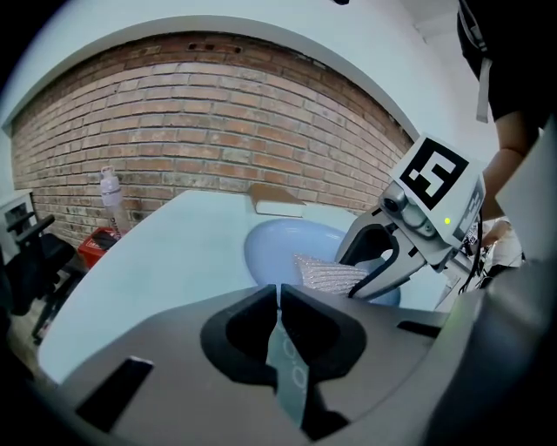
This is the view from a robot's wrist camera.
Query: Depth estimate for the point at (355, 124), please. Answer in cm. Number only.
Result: 56.9
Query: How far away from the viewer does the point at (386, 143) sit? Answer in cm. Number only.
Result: 68.3
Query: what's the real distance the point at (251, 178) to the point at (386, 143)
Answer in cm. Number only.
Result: 95.8
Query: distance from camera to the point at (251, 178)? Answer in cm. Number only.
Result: 54.4
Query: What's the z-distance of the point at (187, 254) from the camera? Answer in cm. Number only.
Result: 17.2
